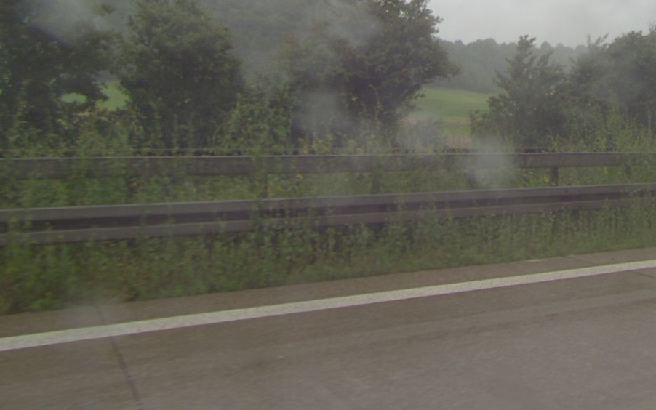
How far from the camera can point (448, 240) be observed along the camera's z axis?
785 centimetres

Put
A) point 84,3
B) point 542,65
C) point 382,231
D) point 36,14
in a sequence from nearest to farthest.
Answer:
point 382,231 → point 36,14 → point 84,3 → point 542,65

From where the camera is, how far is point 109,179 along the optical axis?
689 cm

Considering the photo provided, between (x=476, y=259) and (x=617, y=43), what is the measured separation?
3938 centimetres

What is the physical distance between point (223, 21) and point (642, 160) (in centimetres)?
2398

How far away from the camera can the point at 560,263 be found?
7297mm

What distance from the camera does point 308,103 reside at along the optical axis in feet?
107

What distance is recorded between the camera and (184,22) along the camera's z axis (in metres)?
30.1

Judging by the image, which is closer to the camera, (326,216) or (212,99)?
(326,216)

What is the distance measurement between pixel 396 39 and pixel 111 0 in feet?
40.6

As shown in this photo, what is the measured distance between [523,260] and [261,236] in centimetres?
299

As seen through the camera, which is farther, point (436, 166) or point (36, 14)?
point (36, 14)

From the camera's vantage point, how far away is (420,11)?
32.4 m

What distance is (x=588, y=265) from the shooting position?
7.26 m

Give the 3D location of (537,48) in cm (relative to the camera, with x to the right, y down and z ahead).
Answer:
(1124, -797, 3678)

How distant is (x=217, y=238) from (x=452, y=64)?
28.7m

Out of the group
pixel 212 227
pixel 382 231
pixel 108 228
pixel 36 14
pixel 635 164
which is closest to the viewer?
pixel 108 228

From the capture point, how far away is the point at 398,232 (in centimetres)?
789

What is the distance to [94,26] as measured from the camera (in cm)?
2800

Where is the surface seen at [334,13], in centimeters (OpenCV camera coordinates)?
(30, -849, 3267)

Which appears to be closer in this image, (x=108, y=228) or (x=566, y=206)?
(x=108, y=228)

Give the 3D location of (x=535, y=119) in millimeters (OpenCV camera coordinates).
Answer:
(11198, -4368, 37487)

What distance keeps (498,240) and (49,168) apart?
4.67m
